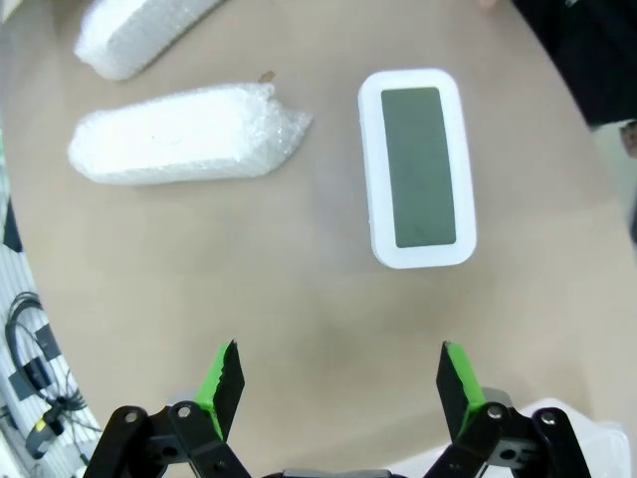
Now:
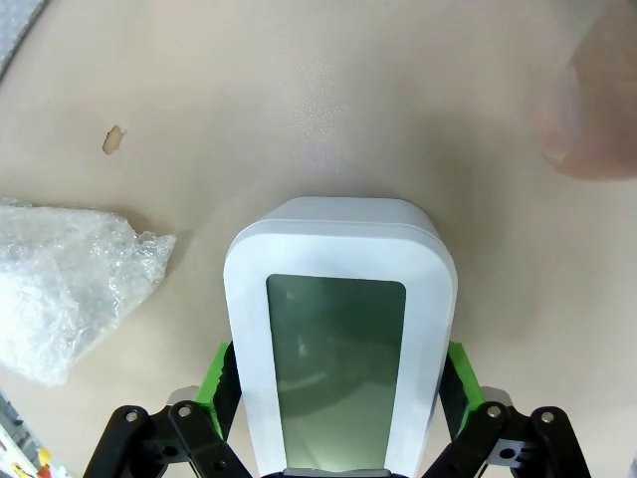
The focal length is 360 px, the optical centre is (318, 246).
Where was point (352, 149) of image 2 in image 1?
hidden
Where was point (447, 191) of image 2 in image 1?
hidden
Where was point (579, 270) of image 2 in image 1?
[520, 120]
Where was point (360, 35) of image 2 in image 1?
[393, 30]
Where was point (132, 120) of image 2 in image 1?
[280, 69]
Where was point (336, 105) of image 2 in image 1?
[387, 57]
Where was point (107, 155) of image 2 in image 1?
[261, 87]
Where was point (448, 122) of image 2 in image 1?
[436, 60]
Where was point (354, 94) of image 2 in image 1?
[394, 52]
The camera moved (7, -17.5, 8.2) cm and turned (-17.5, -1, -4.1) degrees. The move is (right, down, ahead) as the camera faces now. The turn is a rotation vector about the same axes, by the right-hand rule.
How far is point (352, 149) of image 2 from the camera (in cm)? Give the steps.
Same point in image 1: hidden, so can't triangulate
Estimated depth ≈ 13.0 cm
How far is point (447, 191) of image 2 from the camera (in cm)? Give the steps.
Same point in image 1: hidden, so can't triangulate
Estimated depth ≈ 12.8 cm
